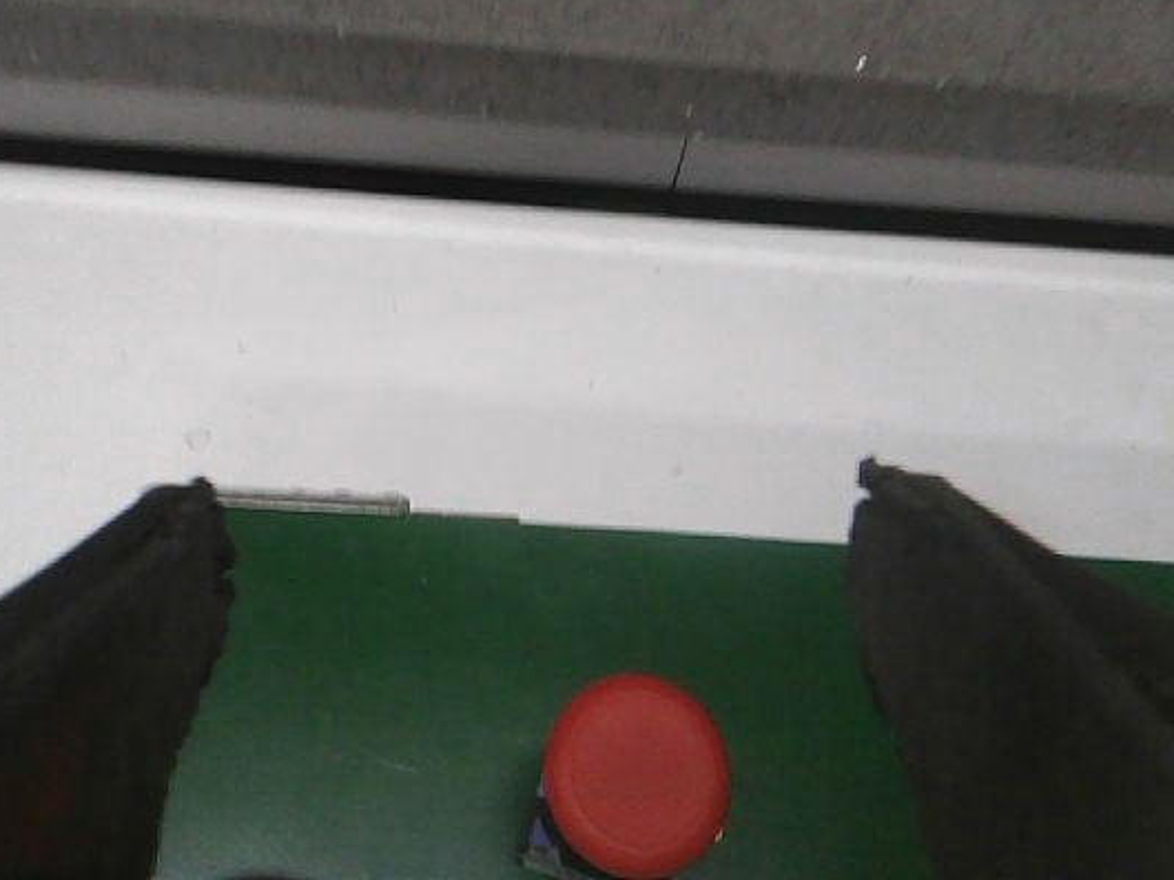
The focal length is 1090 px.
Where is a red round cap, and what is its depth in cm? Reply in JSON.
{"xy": [636, 756], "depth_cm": 22.8}
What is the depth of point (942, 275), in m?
0.47
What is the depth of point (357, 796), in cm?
28.3
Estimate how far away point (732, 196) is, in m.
0.48
